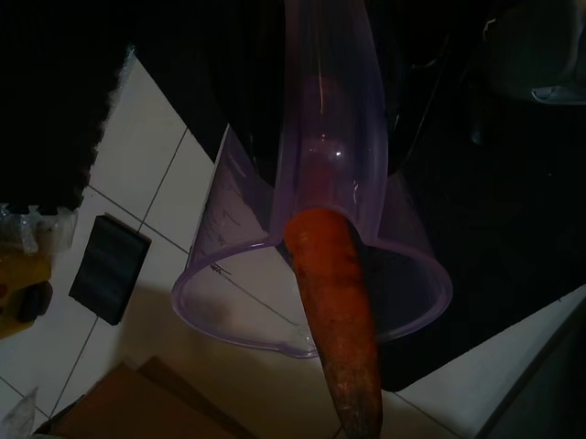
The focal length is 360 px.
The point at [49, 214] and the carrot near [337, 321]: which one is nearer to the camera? The carrot near [337, 321].
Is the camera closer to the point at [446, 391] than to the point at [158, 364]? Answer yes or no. Yes.
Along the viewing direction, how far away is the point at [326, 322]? About 9.9cm.
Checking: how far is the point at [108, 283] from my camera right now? About 85.5cm.
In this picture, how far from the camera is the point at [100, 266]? About 85.5cm.
